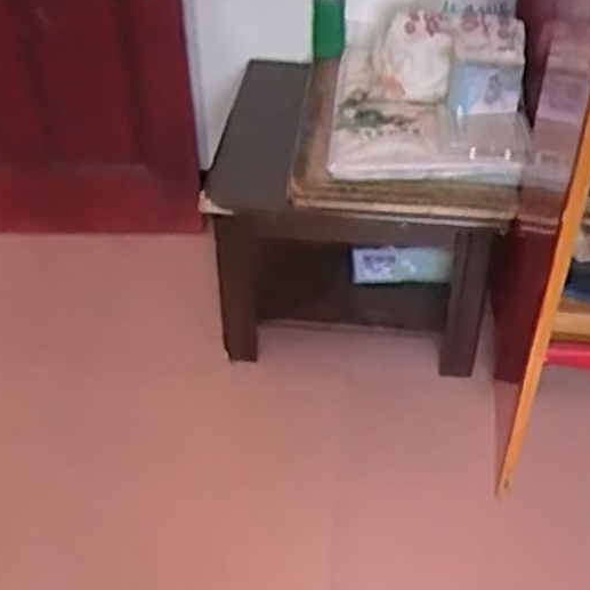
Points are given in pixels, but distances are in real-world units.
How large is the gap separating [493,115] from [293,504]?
0.938 m

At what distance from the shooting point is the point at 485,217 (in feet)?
5.225

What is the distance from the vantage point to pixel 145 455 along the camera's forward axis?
2.168 m

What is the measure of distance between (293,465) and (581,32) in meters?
1.180

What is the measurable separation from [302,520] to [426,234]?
26.45 inches

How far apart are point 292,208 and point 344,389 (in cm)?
55.8

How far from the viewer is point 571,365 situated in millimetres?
1811

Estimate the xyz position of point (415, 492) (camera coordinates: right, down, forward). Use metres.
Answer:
(0.261, 0.423, 1.798)

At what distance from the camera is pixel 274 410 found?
205.1 cm

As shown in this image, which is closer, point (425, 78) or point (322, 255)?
point (425, 78)

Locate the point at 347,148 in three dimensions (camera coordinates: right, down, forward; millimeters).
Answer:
(103, -277, 1619)

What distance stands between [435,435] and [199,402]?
1.982ft

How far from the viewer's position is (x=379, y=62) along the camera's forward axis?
1.765 m

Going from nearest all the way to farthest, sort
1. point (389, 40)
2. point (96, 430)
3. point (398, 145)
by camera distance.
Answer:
point (398, 145)
point (389, 40)
point (96, 430)

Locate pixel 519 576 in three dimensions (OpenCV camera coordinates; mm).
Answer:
(431, 540, 1587)

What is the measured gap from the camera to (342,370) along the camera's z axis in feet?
6.519

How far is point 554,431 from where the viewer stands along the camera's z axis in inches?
70.27

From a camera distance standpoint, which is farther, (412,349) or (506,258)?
(412,349)

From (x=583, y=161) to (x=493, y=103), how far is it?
67.0 centimetres

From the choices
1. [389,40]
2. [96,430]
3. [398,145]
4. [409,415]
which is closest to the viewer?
[398,145]

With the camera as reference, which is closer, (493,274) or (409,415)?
(493,274)

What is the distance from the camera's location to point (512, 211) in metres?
1.573

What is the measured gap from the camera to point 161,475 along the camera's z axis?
217.4 centimetres
